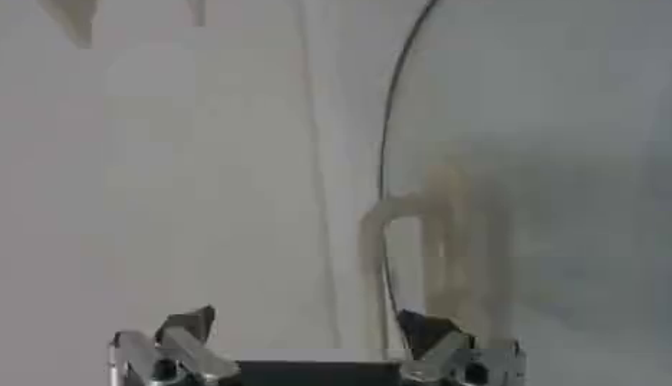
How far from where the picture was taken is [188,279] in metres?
0.543

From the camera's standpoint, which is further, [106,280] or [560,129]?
[106,280]

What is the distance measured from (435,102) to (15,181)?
45.4cm

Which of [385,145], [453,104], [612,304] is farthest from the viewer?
[385,145]

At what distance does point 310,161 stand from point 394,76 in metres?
0.244

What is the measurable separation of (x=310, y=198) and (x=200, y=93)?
176mm

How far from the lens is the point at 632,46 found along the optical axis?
0.541 feet

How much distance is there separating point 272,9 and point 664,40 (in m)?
0.442

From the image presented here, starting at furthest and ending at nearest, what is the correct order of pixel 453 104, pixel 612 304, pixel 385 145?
pixel 385 145 → pixel 453 104 → pixel 612 304

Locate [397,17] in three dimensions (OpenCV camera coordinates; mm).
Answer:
(39, -113, 314)

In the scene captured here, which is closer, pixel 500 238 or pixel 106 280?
pixel 500 238

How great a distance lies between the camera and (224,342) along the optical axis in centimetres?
56.3

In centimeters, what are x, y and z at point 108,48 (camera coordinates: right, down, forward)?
(-24.7, -15.8, 49.1)

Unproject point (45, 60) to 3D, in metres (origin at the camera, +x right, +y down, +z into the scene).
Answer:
(-0.311, -0.142, 0.476)

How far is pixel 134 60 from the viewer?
49.9 centimetres

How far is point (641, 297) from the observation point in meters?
0.179

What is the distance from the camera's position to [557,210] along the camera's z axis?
20.8 cm

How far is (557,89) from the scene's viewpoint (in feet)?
0.644

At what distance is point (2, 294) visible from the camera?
49.0 cm

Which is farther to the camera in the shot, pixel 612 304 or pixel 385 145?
pixel 385 145

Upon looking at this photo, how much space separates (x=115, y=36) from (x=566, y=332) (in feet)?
1.618

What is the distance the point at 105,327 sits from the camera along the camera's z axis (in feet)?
1.719

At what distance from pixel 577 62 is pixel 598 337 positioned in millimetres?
109
